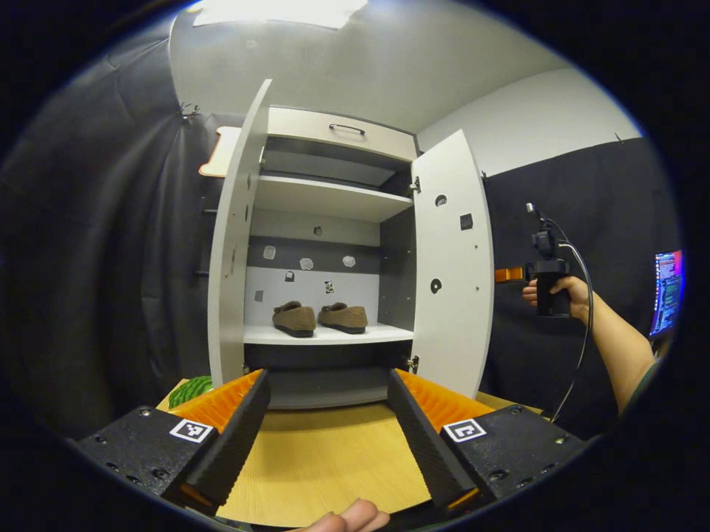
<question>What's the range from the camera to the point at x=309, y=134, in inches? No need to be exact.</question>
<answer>~22 in.</answer>
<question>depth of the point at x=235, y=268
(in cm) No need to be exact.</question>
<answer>~34 cm.</answer>
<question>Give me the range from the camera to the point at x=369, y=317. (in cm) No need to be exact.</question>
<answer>~86 cm.</answer>
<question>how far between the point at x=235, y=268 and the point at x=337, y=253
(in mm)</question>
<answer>~518 mm.</answer>
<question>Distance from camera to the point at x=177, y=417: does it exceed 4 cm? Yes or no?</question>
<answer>Yes.</answer>
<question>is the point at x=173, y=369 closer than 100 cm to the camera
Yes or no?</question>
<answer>Yes.</answer>
